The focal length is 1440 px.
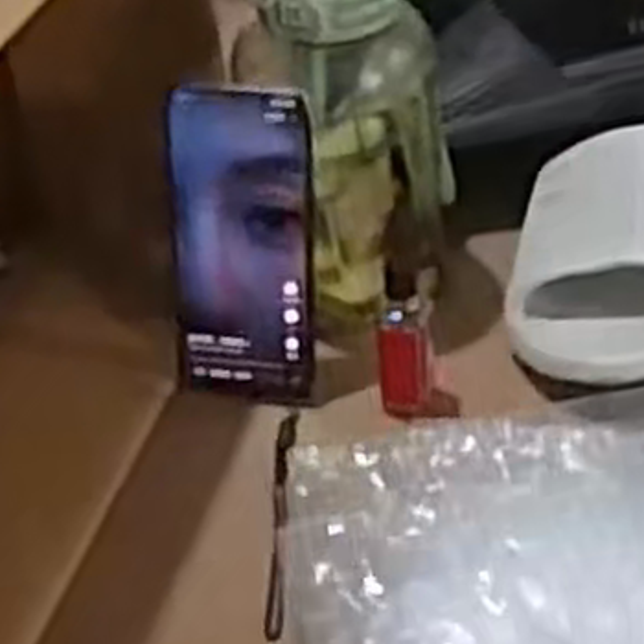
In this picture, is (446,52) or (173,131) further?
(446,52)

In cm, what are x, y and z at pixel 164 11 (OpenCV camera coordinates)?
(-8.8, -17.4, 83.8)

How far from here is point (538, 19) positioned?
3.269ft

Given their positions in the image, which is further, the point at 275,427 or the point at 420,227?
the point at 420,227

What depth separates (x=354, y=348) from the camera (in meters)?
0.810

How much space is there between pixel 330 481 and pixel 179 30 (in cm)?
30.9

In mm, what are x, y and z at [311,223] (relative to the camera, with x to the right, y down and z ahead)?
(-5, -51, 765)

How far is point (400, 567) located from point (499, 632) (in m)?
0.055

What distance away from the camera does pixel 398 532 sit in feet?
2.101

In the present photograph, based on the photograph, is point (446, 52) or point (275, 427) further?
point (446, 52)

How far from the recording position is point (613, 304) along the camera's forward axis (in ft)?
2.565

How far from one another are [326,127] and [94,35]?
14.9cm

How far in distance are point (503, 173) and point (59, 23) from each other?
27.3 cm

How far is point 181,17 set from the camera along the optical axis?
0.841 metres

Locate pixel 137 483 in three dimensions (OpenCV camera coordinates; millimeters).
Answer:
(-94, 82, 735)

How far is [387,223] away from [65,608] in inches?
11.48

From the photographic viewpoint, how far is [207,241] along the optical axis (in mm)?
764

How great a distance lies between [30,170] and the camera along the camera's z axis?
0.897 meters

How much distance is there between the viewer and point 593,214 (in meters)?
0.802

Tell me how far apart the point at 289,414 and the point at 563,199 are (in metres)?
0.199

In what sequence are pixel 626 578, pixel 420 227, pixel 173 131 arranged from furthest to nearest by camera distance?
pixel 420 227 > pixel 173 131 > pixel 626 578

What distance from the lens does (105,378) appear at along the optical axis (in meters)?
0.744

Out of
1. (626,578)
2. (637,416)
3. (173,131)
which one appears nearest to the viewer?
(626,578)
